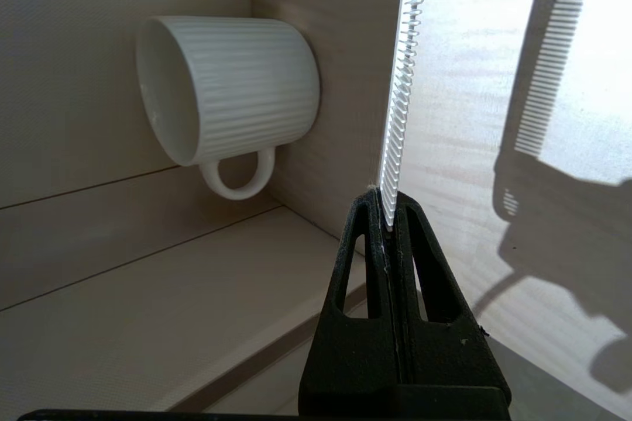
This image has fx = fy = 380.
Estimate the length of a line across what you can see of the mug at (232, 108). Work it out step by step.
Physical span ~ 12.3 cm
Endpoints: (144, 108), (318, 108)
Apparent span = 318 - 144 = 174 px
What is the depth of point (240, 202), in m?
0.343
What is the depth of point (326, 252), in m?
0.305
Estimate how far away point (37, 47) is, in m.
0.224
